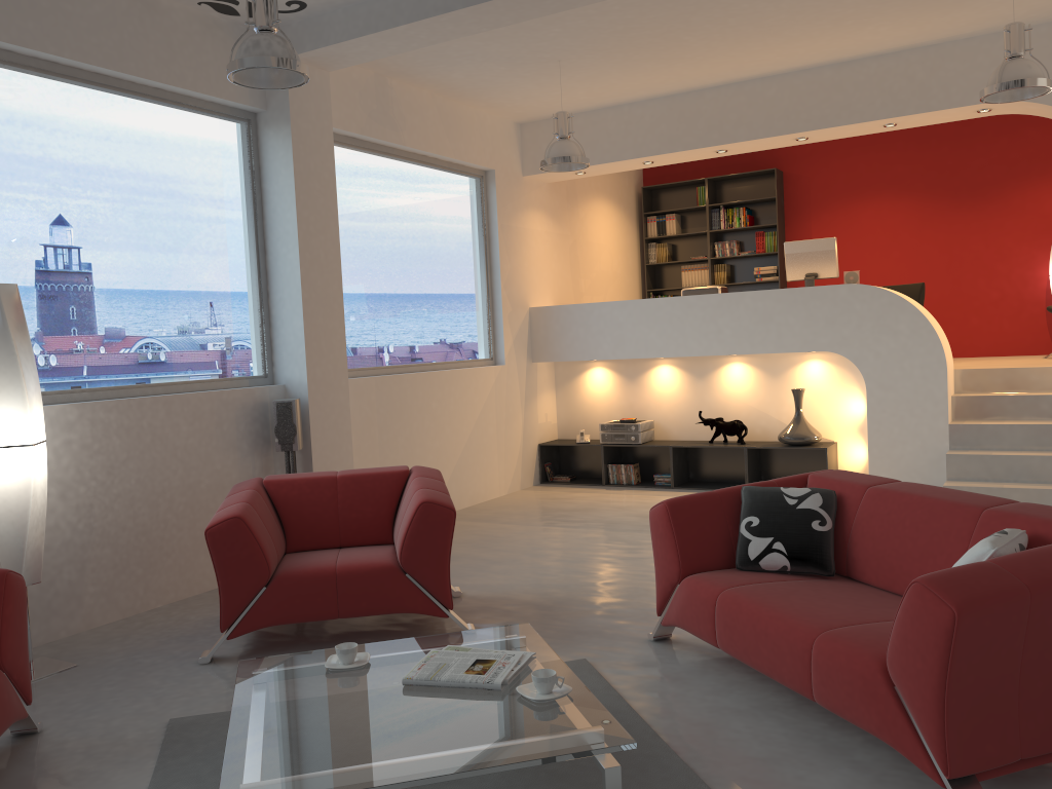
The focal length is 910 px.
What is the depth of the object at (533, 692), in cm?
285.5
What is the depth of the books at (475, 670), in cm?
308.3
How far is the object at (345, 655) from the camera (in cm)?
321.5
